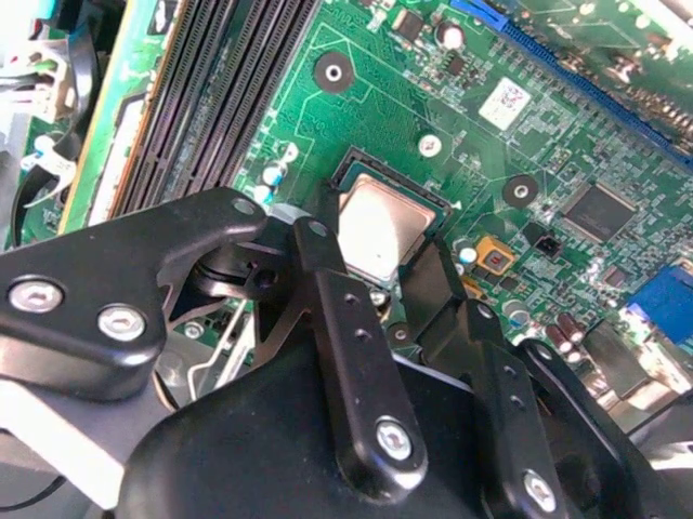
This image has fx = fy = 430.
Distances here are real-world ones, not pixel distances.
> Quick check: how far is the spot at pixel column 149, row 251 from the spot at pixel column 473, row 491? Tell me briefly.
About 7.1 centimeters apart.
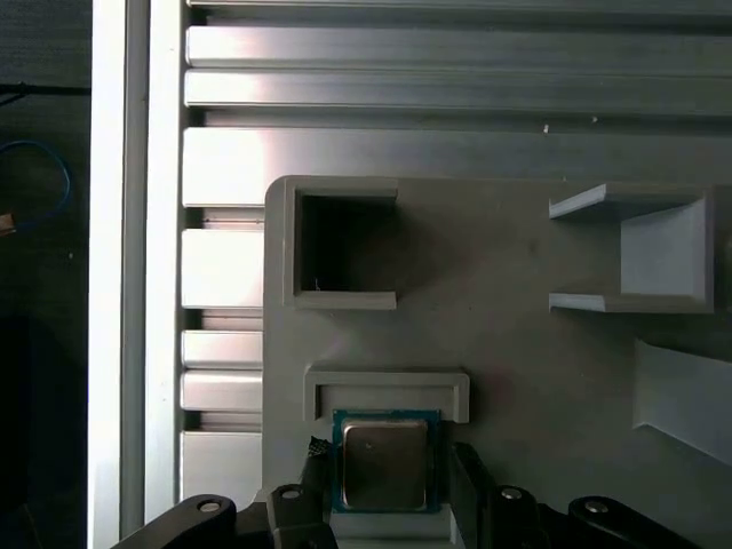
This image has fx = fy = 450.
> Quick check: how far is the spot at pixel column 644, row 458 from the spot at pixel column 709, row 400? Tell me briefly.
About 4.7 centimeters apart.
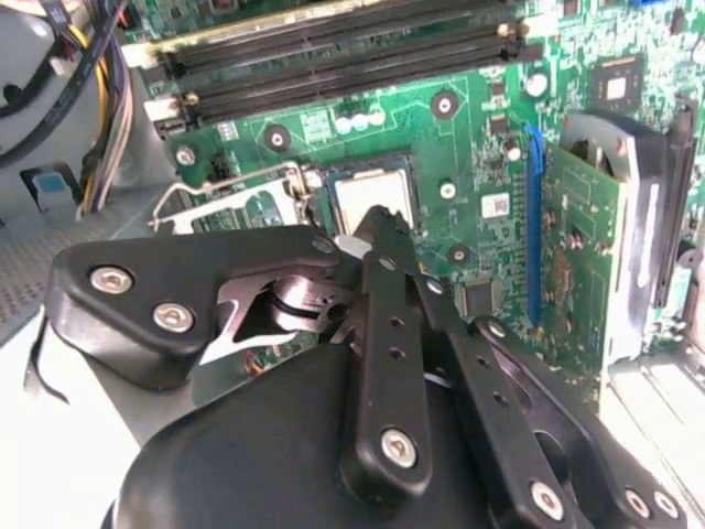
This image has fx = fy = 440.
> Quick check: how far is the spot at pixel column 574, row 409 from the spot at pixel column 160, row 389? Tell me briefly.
About 8.8 centimeters apart.
